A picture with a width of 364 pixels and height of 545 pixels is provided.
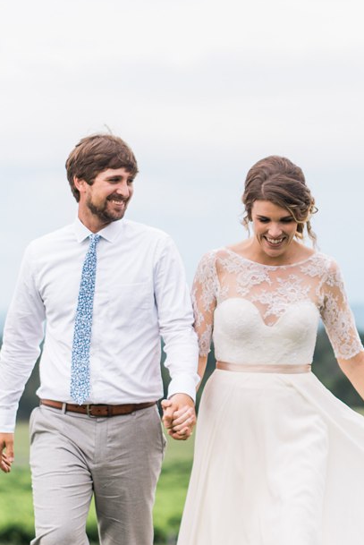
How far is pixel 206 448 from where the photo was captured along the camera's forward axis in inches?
268

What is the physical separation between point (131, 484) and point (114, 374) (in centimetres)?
54

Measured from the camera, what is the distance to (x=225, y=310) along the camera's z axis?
22.0 feet

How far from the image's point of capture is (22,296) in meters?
6.75

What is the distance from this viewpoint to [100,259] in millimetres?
6580

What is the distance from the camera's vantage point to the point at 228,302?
6738mm

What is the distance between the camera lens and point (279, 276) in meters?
6.82

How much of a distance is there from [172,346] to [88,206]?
0.80m

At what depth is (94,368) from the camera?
6.45 meters

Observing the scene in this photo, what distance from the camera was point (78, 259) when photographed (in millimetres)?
6584

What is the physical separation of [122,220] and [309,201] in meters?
0.94

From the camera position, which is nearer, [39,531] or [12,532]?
[39,531]

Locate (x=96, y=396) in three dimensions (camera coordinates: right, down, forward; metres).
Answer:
(-0.40, 0.59, 6.43)

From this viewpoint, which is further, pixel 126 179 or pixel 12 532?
pixel 12 532

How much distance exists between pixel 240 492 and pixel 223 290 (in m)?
1.01

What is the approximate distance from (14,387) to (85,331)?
619mm

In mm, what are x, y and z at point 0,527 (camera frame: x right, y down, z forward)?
(-4670, 6588, 35539)

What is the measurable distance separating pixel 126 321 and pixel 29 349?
63 centimetres

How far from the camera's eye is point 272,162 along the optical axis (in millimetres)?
6684

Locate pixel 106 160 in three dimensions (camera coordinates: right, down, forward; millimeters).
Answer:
(-359, -536, 6510)
